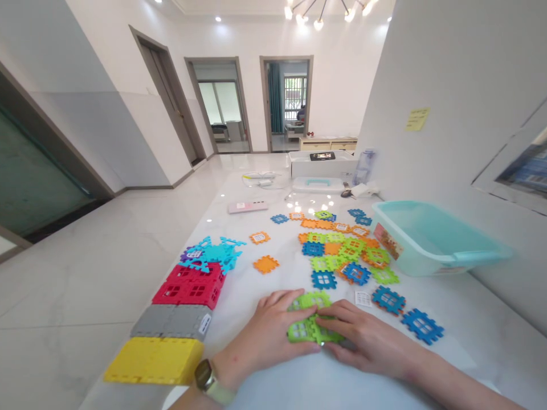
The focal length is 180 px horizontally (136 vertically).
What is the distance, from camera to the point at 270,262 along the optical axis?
0.450 m

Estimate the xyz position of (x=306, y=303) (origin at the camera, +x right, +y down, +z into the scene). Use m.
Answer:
(0.068, 0.257, 0.346)

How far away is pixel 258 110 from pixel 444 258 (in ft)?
13.501

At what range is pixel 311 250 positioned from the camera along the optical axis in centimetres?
46.5

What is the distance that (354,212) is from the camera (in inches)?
24.83

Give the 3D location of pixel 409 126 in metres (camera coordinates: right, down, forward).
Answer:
(0.431, -0.326, 0.526)

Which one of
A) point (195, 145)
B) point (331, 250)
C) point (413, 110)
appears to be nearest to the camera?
point (331, 250)

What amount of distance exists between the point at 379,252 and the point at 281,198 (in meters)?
0.439

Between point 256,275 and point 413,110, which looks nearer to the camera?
point 256,275

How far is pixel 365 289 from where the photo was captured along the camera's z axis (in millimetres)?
362

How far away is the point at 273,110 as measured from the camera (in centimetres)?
636.5

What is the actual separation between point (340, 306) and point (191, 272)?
1.003 ft

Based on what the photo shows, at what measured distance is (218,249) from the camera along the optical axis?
0.433 metres

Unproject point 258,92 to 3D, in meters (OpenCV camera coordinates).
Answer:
(-0.269, -2.725, 3.243)

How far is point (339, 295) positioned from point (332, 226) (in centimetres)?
26.5

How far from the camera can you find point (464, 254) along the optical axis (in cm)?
29.6

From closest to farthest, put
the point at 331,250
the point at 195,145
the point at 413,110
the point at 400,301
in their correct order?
1. the point at 400,301
2. the point at 331,250
3. the point at 413,110
4. the point at 195,145

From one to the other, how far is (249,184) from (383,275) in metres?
0.714

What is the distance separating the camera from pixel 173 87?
271.8cm

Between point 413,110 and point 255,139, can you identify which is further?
point 255,139

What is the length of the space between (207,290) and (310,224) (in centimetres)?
36.8

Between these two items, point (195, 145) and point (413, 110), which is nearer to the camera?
point (413, 110)

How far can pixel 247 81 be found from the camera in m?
3.175
